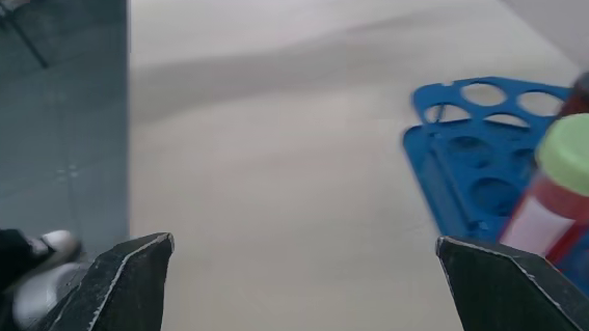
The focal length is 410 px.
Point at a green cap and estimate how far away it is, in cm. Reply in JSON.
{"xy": [573, 155], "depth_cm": 14.8}
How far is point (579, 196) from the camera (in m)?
0.151
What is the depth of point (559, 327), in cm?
6.3
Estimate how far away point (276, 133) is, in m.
0.331
